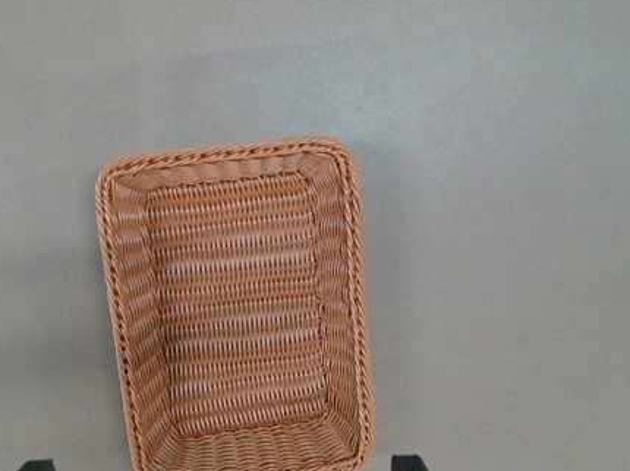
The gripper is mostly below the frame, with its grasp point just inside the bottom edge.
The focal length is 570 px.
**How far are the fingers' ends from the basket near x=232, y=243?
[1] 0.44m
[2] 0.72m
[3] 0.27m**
1

